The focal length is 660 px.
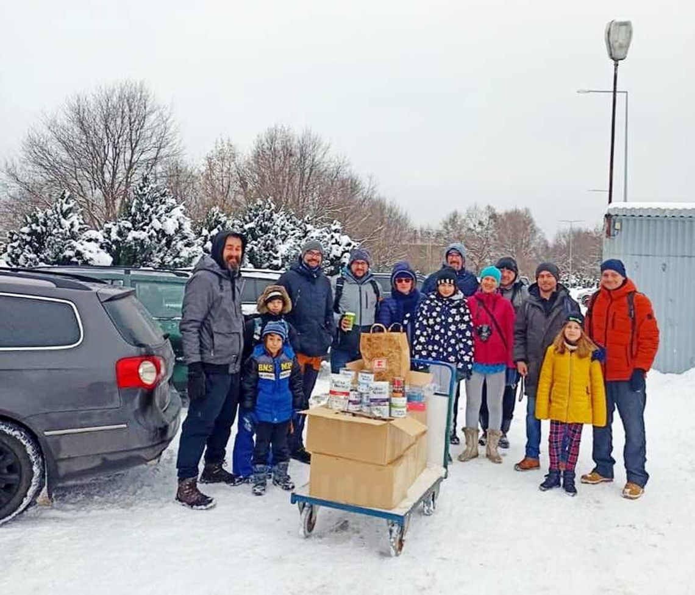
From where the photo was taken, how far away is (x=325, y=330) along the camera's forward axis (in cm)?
602

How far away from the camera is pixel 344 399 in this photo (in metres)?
4.34

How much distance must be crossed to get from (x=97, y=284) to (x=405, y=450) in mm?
2594

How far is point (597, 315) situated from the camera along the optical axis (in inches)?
227

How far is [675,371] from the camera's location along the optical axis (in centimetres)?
1095

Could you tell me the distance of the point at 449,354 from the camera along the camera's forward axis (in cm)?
604

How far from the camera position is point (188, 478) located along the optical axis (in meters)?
4.84

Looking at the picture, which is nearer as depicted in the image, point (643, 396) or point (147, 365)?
point (147, 365)

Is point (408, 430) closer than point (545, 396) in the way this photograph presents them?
Yes

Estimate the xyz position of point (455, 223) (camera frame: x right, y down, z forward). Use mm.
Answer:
(12370, -8502, 75312)

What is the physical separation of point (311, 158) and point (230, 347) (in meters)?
31.9

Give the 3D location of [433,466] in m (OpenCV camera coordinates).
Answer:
(0.66, 1.29, 5.03)

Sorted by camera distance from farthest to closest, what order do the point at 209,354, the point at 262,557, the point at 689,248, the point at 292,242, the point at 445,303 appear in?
the point at 292,242 → the point at 689,248 → the point at 445,303 → the point at 209,354 → the point at 262,557

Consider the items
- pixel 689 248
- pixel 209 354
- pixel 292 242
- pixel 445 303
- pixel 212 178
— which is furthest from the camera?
pixel 212 178

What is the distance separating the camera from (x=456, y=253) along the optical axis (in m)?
7.04

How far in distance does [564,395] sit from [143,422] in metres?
3.40

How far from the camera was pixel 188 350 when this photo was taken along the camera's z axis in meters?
4.73

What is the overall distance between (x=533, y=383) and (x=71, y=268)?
6.44 meters

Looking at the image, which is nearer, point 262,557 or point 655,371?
point 262,557

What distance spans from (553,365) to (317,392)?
466 cm

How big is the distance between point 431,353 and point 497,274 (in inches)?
44.2

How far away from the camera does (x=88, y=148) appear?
102 feet

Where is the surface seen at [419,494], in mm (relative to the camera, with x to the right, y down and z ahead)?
(482, 1313, 4395)
